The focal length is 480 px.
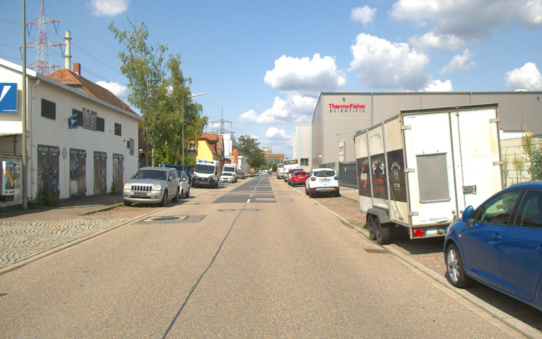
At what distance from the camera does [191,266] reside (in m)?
7.92

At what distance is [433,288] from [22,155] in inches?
602

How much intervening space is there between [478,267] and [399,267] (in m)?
2.14

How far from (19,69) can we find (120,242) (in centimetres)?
934

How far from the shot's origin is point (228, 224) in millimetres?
14034

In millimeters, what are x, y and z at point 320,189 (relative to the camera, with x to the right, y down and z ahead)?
(2925, 1104, 28218)

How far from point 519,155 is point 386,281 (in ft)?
43.8

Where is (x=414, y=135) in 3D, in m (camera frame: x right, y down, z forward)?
(2.76, -0.61, 9.16)

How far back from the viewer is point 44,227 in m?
13.0

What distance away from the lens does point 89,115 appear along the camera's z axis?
2294 centimetres

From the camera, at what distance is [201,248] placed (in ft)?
32.5

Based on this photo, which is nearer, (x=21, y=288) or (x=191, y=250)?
(x=21, y=288)

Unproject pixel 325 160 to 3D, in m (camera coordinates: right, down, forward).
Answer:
(6.79, -1.04, 58.76)

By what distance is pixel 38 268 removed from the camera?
27.4 feet

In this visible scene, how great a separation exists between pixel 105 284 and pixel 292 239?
5.25 meters

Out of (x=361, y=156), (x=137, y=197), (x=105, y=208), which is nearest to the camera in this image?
(x=361, y=156)

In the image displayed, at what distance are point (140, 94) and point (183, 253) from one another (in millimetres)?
31784

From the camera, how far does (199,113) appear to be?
49809 mm

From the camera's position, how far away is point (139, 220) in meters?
16.4

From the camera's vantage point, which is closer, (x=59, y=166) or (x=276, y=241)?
(x=276, y=241)

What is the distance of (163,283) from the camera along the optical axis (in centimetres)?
677

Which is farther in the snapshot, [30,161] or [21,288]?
[30,161]

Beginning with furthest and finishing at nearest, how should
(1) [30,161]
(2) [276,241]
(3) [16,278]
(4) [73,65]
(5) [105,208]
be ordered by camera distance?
1. (4) [73,65]
2. (5) [105,208]
3. (1) [30,161]
4. (2) [276,241]
5. (3) [16,278]
